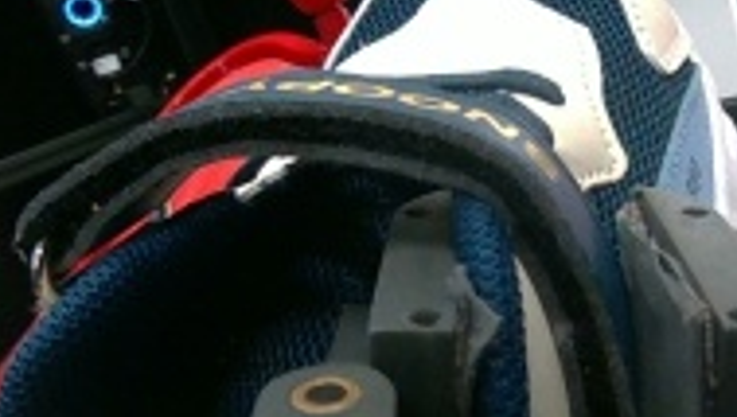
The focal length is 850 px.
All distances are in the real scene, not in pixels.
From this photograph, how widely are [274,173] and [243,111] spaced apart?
0.024 m

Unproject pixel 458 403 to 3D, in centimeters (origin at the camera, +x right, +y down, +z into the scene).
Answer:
(0.8, 1.7, 7.4)

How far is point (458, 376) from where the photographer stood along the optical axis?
0.075 meters

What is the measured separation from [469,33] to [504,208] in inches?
2.77

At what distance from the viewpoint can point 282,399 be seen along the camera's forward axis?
0.070m

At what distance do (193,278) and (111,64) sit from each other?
145.1cm

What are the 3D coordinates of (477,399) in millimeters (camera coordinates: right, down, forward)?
(11, 19, 82)

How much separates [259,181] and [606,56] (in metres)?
0.072

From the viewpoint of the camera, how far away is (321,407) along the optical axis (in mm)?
70

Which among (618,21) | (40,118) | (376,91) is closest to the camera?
(376,91)

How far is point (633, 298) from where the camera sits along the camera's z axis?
9.3cm

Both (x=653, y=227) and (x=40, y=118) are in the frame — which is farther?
(x=40, y=118)

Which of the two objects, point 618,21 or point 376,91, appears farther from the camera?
point 618,21

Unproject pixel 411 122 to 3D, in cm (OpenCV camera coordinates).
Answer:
(0.5, -0.9, 8.9)

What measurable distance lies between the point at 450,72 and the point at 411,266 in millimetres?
62

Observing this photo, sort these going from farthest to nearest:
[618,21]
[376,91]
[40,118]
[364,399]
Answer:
1. [40,118]
2. [618,21]
3. [376,91]
4. [364,399]

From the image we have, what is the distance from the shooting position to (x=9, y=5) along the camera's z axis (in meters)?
1.386

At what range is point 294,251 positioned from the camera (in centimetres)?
12.7

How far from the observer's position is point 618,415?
3.50 inches

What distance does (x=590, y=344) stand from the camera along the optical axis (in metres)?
0.089

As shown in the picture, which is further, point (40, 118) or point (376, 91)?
point (40, 118)

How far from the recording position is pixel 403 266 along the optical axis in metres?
0.084
